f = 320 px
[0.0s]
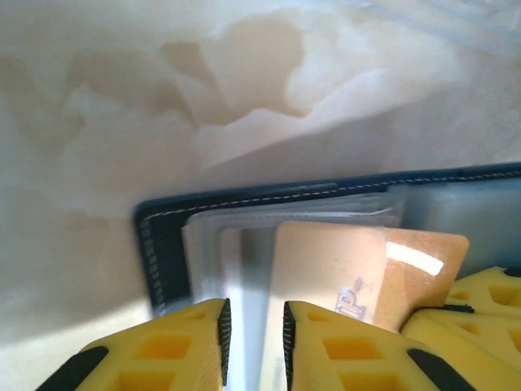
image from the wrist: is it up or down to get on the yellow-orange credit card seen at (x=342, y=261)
Up, toward the yellow-orange credit card seen at (x=342, y=261).
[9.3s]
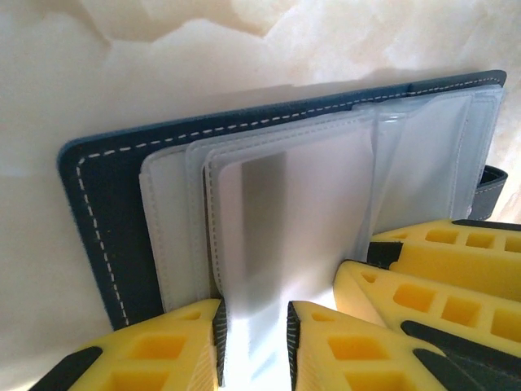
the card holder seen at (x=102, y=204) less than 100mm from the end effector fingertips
yes
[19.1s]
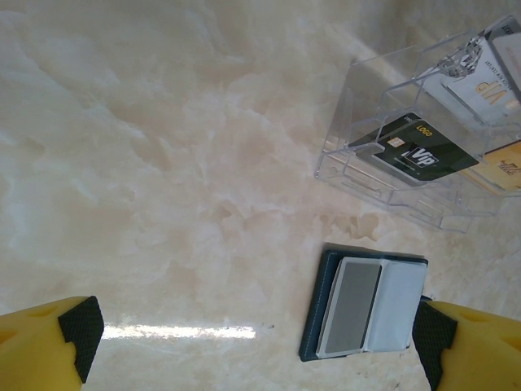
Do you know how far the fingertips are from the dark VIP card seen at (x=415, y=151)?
I'd put it at 206mm.
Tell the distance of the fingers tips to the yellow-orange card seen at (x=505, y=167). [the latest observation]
About 291mm.
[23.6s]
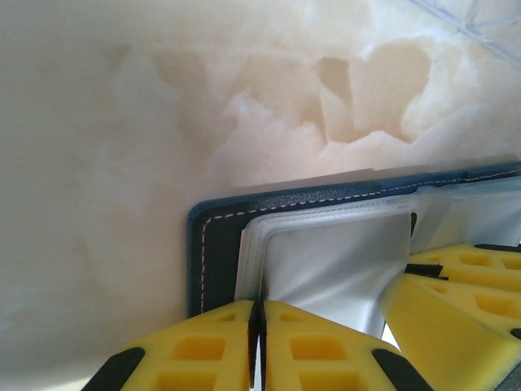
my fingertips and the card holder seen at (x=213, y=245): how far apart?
About 30mm from the card holder seen at (x=213, y=245).
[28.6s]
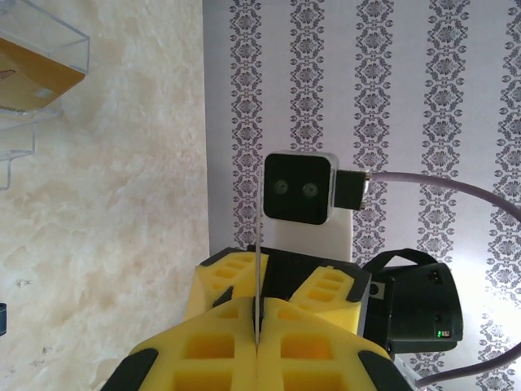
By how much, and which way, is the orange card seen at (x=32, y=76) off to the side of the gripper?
My estimate is 124mm left.
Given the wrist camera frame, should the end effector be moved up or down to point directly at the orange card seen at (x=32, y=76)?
The gripper should go up.
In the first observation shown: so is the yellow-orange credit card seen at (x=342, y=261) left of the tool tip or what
no
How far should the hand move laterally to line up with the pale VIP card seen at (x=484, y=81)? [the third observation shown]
Best guess: 152mm right.
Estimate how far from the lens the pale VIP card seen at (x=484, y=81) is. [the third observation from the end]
Looks like 212mm.
